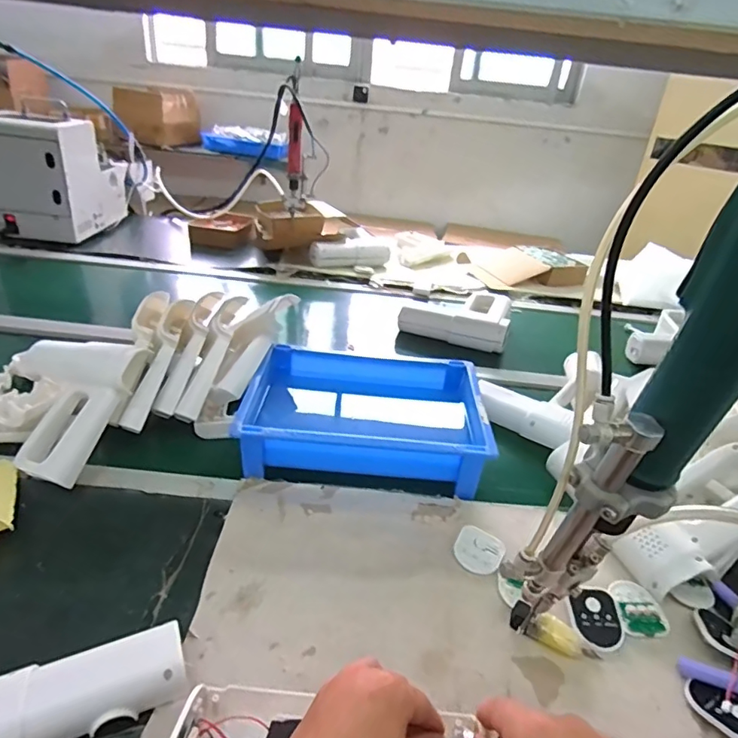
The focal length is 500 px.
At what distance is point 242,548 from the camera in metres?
0.52

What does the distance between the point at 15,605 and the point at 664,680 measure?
589mm

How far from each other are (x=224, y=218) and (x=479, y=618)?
136.7cm

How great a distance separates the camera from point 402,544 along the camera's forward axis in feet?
1.79

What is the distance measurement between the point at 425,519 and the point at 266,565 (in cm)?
18.3

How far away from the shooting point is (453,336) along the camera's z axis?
1004mm

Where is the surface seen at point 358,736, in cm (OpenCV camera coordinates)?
(-0.6, 21.4, 29.4)

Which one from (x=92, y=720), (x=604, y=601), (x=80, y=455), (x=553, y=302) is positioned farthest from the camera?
(x=553, y=302)

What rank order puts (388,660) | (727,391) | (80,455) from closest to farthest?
(727,391) < (388,660) < (80,455)

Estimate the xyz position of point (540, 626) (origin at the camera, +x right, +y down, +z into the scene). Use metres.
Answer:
(0.157, 0.237, 0.463)

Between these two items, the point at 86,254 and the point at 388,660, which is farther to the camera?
the point at 86,254

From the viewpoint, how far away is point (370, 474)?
0.63 meters

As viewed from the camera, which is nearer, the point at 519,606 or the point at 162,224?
the point at 519,606

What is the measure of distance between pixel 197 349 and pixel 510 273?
0.94m

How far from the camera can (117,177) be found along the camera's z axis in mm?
1489

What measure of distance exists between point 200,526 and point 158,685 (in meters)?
0.18

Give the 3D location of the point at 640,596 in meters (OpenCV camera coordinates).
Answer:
(0.278, 0.233, 0.517)

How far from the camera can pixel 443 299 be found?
121.2 centimetres

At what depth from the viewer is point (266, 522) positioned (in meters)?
0.55

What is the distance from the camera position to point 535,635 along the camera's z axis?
1.515 ft

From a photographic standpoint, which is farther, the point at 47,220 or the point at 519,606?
the point at 47,220

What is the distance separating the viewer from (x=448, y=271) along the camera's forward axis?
55.62 inches

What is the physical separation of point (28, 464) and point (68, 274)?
1.00m
